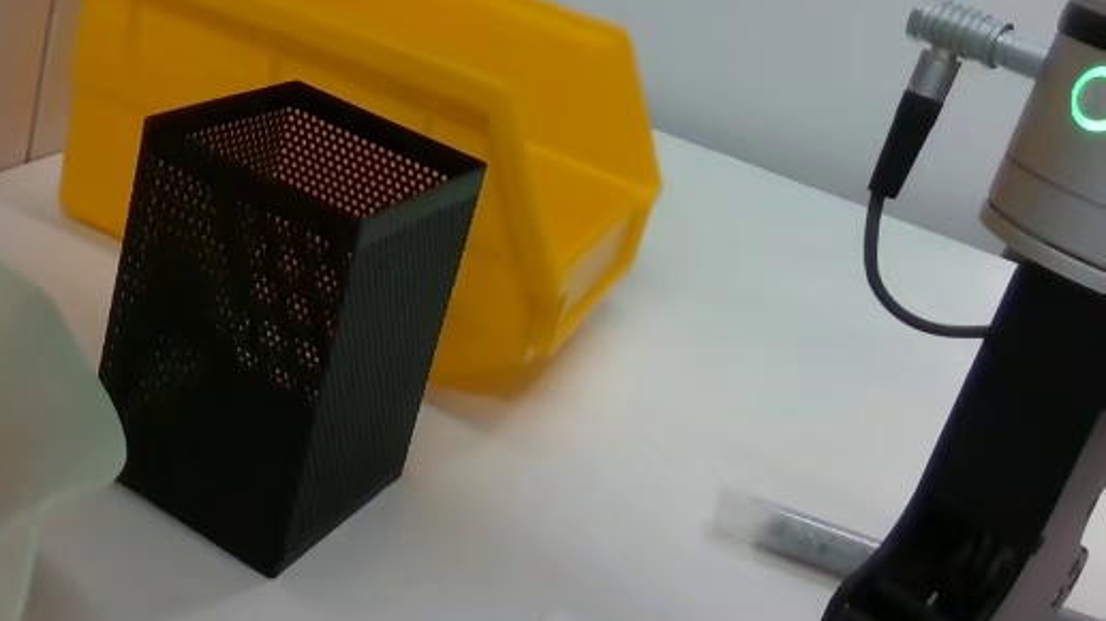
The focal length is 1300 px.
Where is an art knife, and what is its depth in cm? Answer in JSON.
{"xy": [796, 527], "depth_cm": 42.4}
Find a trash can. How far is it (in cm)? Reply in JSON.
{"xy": [379, 50], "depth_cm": 43.4}
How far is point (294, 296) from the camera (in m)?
0.34
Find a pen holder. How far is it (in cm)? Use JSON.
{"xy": [283, 320], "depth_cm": 33.9}
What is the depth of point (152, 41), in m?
0.48
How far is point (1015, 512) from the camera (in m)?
0.30
